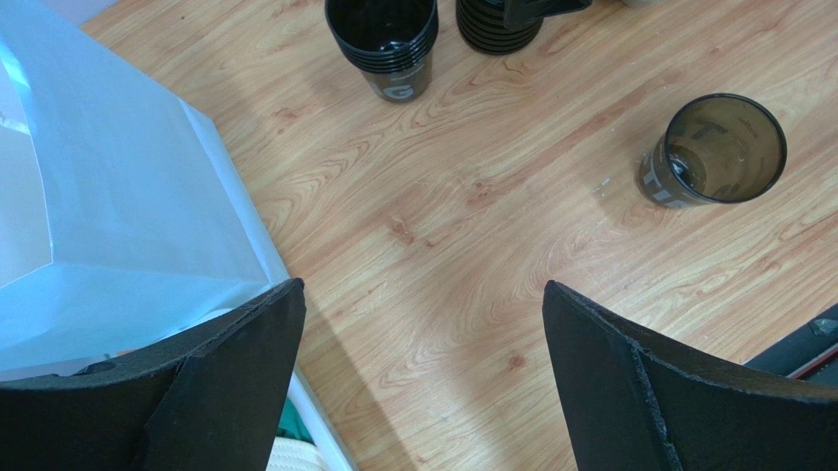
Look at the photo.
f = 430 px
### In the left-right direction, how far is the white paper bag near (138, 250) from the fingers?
left: 0.151 metres

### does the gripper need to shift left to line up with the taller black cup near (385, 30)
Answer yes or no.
yes

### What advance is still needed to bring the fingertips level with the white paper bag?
approx. 0.056 metres

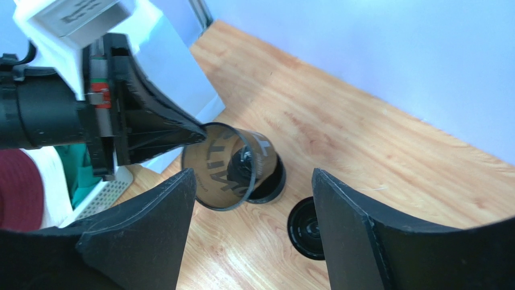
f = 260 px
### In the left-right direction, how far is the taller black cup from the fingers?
left: 0.022 metres

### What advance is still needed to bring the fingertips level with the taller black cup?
approx. 0.098 metres

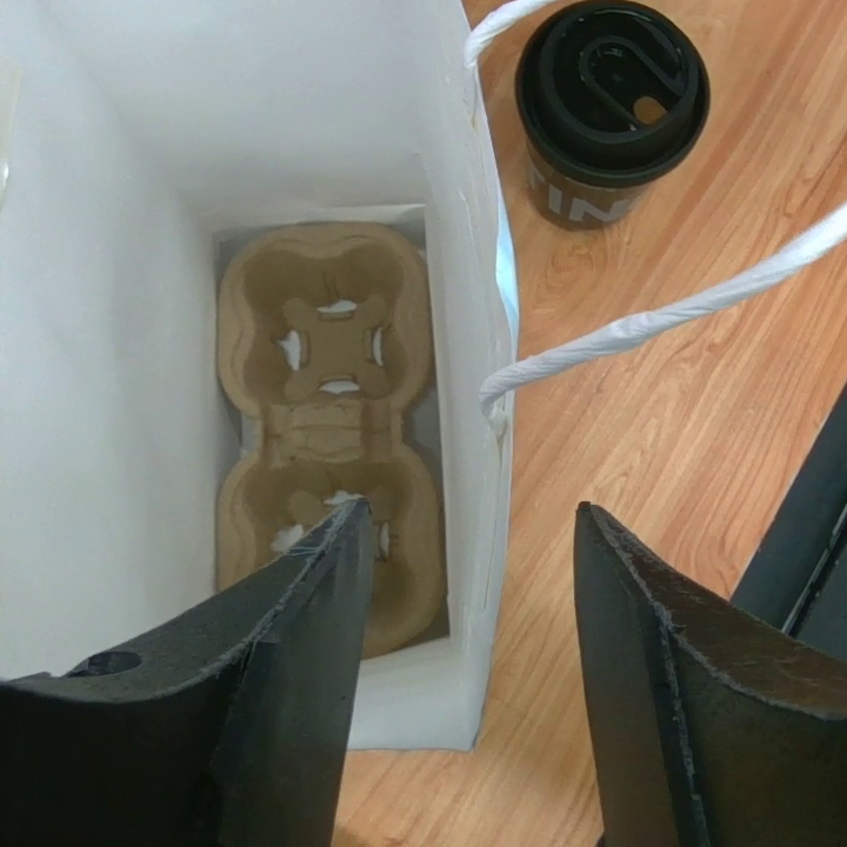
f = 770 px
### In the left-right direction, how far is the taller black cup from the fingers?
right: 0.060 metres

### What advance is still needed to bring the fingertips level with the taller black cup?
approx. 0.253 metres

